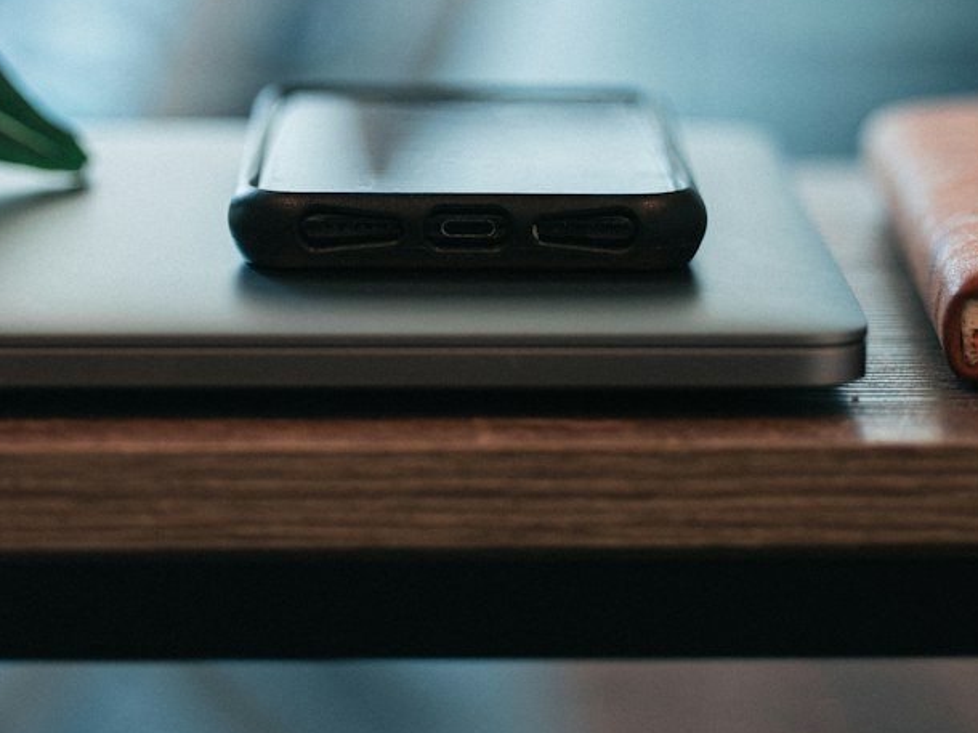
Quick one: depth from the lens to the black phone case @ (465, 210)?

22.9 in

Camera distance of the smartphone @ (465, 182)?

23.3 in

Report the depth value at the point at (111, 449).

21.4 in

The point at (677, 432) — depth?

21.6 in

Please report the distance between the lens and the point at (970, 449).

21.4 in

